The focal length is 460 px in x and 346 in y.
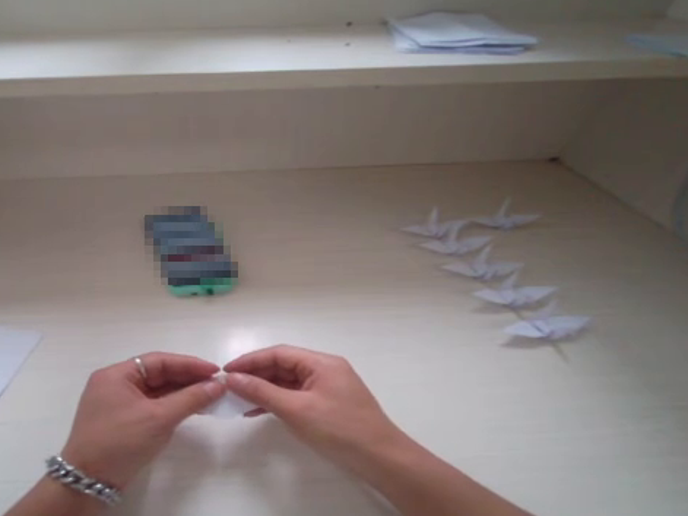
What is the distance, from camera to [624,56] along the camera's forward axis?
1.649 feet

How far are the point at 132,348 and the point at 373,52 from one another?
433 millimetres

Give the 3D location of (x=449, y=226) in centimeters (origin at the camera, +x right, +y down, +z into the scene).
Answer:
(11.6, -4.9, 60.7)

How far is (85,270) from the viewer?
17.99 inches

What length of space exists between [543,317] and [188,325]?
330 millimetres

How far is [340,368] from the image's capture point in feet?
1.02

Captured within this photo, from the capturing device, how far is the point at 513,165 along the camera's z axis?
792mm

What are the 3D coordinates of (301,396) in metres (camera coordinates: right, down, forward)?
(-0.027, 0.116, 0.288)

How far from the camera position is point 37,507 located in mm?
206

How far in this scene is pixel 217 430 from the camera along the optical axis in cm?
33.6

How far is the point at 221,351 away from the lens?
390 mm

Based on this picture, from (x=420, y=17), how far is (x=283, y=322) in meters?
0.48

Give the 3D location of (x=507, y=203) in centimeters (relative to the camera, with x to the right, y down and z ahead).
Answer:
(19.6, -9.1, 67.4)

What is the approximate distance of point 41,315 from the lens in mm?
387

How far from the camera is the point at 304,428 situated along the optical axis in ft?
0.91

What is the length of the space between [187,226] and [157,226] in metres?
0.04
